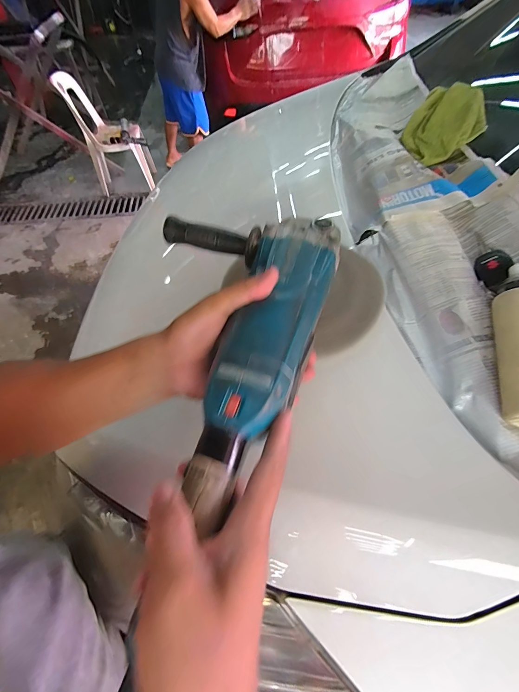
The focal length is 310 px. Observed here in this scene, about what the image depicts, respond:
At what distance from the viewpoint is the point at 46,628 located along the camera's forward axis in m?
0.275

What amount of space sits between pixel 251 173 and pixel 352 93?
1.279ft

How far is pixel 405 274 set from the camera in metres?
0.439

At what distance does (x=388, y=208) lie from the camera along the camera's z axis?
500mm

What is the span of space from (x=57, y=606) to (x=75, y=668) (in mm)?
54

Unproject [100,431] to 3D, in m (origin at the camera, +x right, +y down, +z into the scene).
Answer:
(-0.270, 0.145, 0.522)

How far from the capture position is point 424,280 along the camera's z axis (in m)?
0.420

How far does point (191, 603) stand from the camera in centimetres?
15.0

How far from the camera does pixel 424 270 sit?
16.77 inches

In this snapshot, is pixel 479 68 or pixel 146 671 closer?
pixel 146 671

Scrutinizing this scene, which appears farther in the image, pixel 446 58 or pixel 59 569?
pixel 446 58

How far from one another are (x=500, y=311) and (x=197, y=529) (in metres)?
0.389

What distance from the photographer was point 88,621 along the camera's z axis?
13.46 inches

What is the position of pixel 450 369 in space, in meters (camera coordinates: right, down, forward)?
(0.230, 0.028, 0.370)

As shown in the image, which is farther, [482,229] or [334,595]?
[482,229]

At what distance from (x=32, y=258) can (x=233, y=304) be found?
2.687 m

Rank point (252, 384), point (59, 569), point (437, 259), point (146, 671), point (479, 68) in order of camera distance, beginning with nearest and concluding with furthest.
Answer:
point (146, 671) < point (252, 384) < point (59, 569) < point (437, 259) < point (479, 68)

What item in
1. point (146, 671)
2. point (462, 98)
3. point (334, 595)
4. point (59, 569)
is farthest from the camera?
point (462, 98)

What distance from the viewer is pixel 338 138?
2.436 ft

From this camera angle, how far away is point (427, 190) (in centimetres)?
49.9

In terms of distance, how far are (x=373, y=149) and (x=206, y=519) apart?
0.705 m

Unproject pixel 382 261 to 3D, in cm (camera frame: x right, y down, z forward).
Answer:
(19.2, -13.2, 48.3)

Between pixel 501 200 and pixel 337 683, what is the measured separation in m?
0.655
